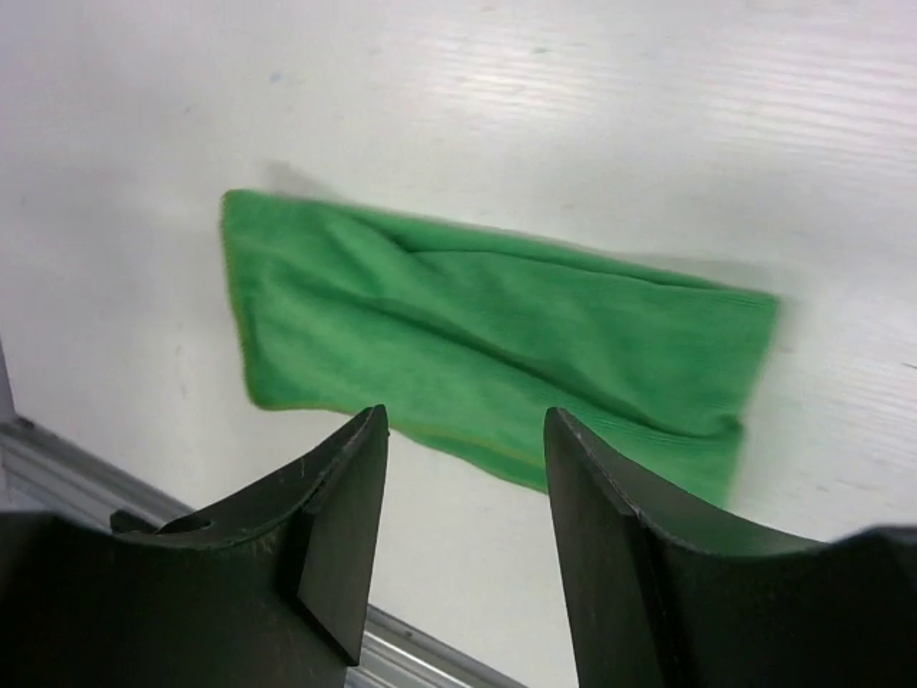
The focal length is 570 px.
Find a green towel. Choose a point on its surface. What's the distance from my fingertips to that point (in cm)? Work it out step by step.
Where the fingertips would meet: pixel (464, 421), depth ≈ 14.9 cm
Green towel: pixel (469, 330), depth ≈ 28.2 cm
Forward = object depth − fingertip depth = 28.2 − 14.9 = 13.3 cm
Right of the fingertips ≈ 0.1 cm
Down from the fingertips ≈ -2.9 cm
Straight-line distance = √(forward² + right² + down²) = √(13.3² + 0.1² + (-2.9)²) = 13.6 cm
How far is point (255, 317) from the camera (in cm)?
32.9
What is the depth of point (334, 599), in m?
0.092
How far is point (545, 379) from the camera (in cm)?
26.7
